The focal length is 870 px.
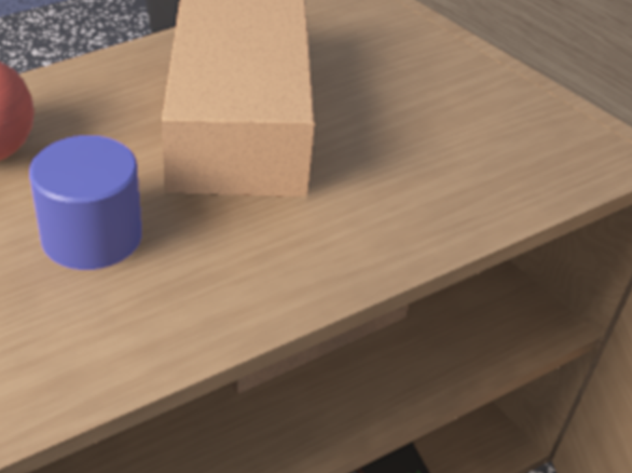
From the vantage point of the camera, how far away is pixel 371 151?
1.689 ft

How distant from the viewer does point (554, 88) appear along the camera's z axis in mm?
576

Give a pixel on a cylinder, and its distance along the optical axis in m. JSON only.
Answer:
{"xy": [86, 202], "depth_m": 0.392}

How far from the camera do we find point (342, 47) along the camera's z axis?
0.601 metres

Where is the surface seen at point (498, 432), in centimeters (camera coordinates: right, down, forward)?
(13.5, 15.1, 71.0)

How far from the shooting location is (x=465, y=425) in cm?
71.1

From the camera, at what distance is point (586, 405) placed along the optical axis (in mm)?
648

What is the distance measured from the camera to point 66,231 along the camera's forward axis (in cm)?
40.4

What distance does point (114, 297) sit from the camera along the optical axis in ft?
1.349

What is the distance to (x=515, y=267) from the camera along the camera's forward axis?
652 mm
